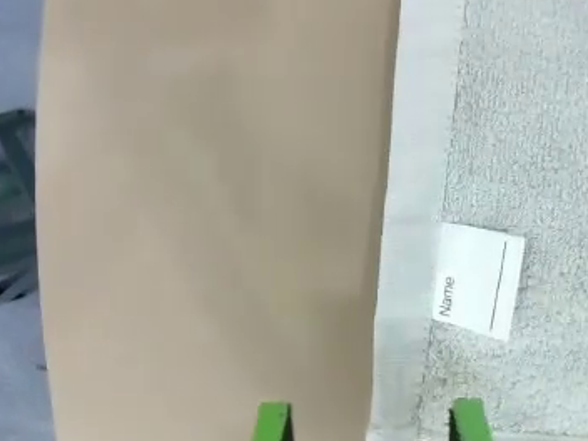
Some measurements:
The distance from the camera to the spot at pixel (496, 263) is 17.8 cm.
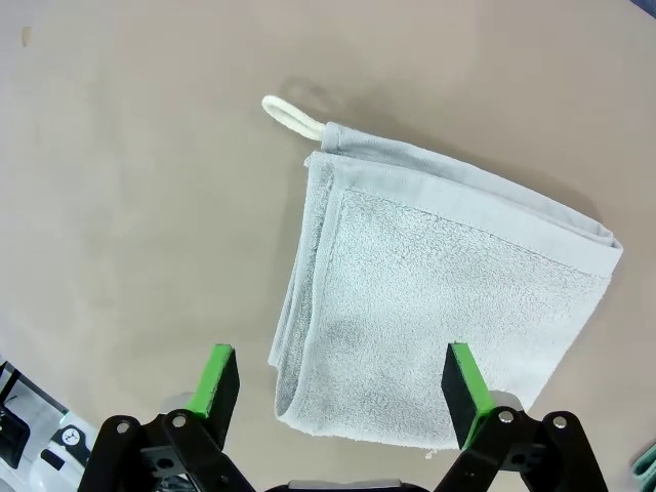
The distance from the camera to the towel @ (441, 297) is 19.3 cm.
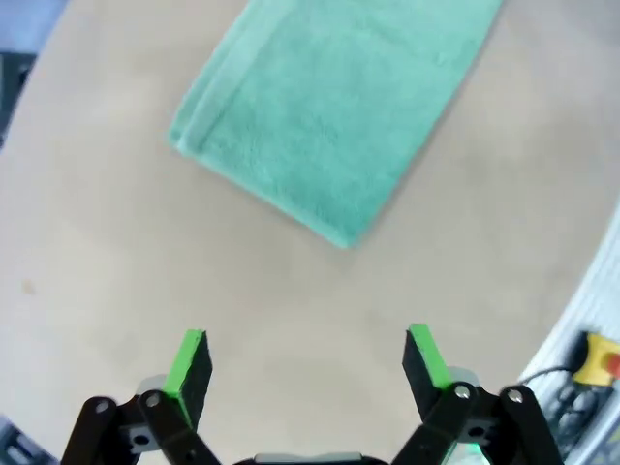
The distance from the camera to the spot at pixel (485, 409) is 9.2 cm.
